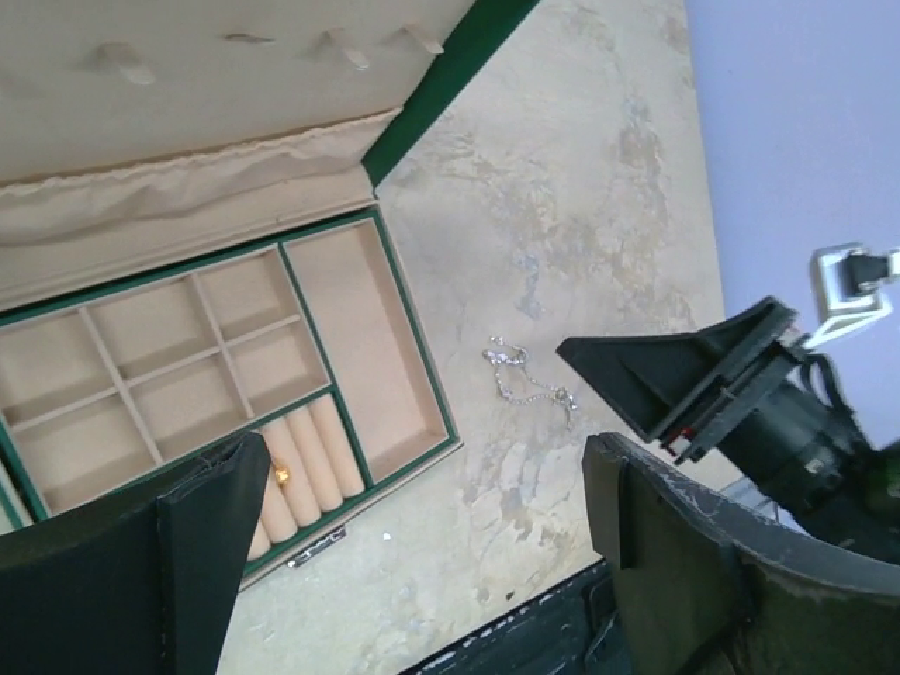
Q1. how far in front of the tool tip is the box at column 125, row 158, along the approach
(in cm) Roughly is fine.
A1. 13

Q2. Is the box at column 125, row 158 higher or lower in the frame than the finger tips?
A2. higher

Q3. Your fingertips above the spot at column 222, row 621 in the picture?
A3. yes

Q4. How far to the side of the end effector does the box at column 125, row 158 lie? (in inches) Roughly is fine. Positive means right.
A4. -5

